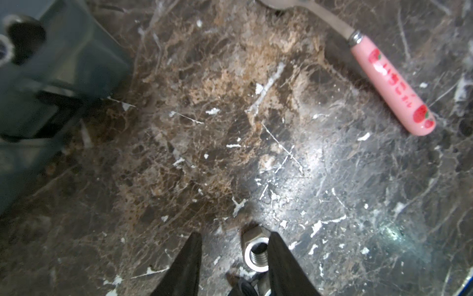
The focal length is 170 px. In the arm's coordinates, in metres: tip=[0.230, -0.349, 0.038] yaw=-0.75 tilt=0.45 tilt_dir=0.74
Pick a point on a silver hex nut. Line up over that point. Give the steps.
Silver hex nut: at (255, 252)
Where the gripper would land: (231, 220)
Offset right in the image ≈ 0.018 m
Offset up in the image ≈ -0.020 m
Image right, in the arm's axes = (cos(yaw), sin(yaw)) = (cos(-0.75), sin(-0.75)) = (0.732, -0.682)
Image up, in the arm's axes = (-sin(yaw), cos(yaw)) = (0.682, 0.732)
Move = offset right × image right + offset up × image up = 0.018 × (0.732, -0.682) + (-0.020) × (0.682, 0.732) = (0.000, -0.027) m
Target = tip + move = (0.230, -0.349) + (0.000, -0.027) = (0.230, -0.376) m
Distance to move = √(0.000² + (-0.027)²) = 0.027 m
Lined up to begin with (within 0.02 m)? 0.027 ≥ 0.02, so no
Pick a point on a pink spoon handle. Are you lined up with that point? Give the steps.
Pink spoon handle: at (388, 84)
Where the gripper would land: (231, 220)
Offset right in the image ≈ 0.102 m
Offset up in the image ≈ 0.088 m
Image right, in the arm's axes = (cos(yaw), sin(yaw)) = (cos(-0.75), sin(-0.75)) = (0.732, -0.682)
Image up, in the arm's axes = (-sin(yaw), cos(yaw)) = (0.682, 0.732)
Move = offset right × image right + offset up × image up = 0.102 × (0.732, -0.682) + 0.088 × (0.682, 0.732) = (0.135, -0.005) m
Target = tip + move = (0.230, -0.349) + (0.135, -0.005) = (0.365, -0.354) m
Distance to move = √(0.135² + (-0.005)²) = 0.135 m
Lined up (within 0.02 m)? 0.135 ≥ 0.02, so no
